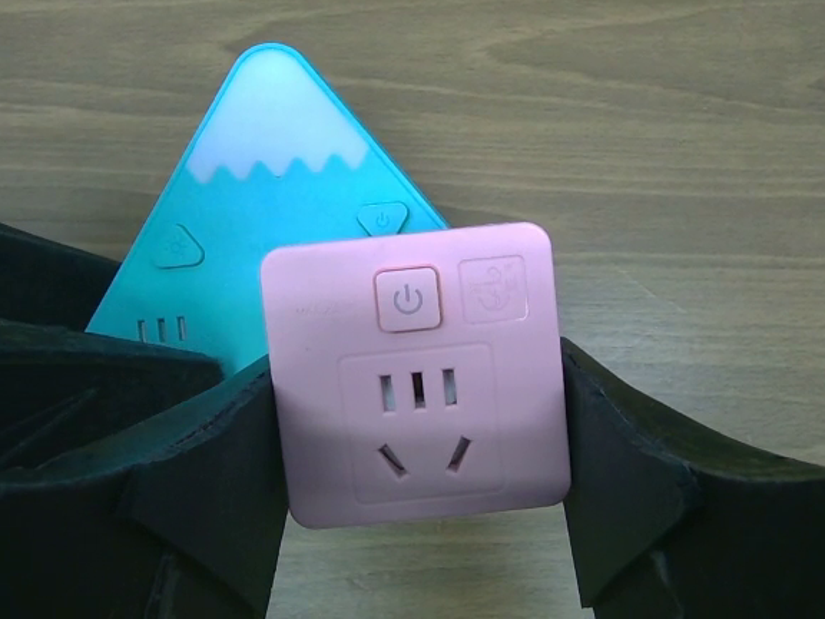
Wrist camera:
Verify: width of the pink cube socket > 4 cm?
=> yep
